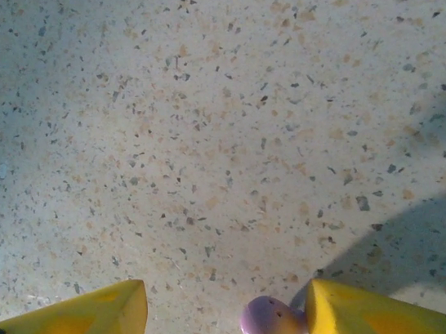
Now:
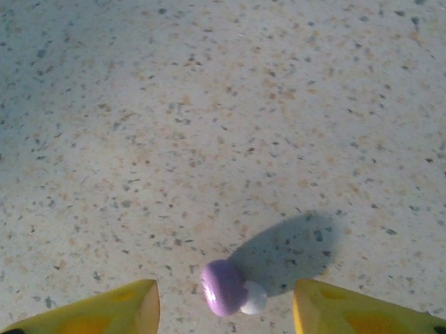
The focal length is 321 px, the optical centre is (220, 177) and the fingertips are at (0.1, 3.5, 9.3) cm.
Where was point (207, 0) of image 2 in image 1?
out of view
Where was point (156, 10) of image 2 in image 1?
out of view
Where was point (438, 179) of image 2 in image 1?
out of view
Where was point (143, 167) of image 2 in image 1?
[146, 138]
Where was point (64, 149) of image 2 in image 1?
[72, 130]
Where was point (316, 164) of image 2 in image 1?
[353, 105]
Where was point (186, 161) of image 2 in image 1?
[190, 124]
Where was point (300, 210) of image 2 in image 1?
[334, 170]
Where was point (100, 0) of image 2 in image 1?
out of view
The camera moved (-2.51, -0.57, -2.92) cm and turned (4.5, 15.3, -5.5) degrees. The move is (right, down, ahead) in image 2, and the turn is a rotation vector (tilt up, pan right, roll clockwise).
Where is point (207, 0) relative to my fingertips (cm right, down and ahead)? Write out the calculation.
Same point in image 1: out of view, so can't triangulate
Estimated depth ≈ 14.4 cm
Right of the camera = (x - centre x) × depth / focal length = (207 - 220) × 14.4 / 321 = -0.6 cm
Down from the camera = (y - centre y) × depth / focal length = (0 - 177) × 14.4 / 321 = -7.9 cm
Offset = (right, down, depth) - fingertips = (-0.6, -7.9, 14.4) - (0.1, 3.5, 9.3) = (-0.7, -11.4, 5.1) cm
Between the fingers? no
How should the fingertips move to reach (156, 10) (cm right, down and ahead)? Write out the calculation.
Same point in image 1: out of view, so can't triangulate
Estimated depth ≈ 14.7 cm
Right of the camera = (x - centre x) × depth / focal length = (156 - 220) × 14.7 / 321 = -2.9 cm
Down from the camera = (y - centre y) × depth / focal length = (10 - 177) × 14.7 / 321 = -7.6 cm
Offset = (right, down, depth) - fingertips = (-2.9, -7.6, 14.7) - (0.1, 3.5, 9.3) = (-3.0, -11.1, 5.4) cm
Between the fingers? no
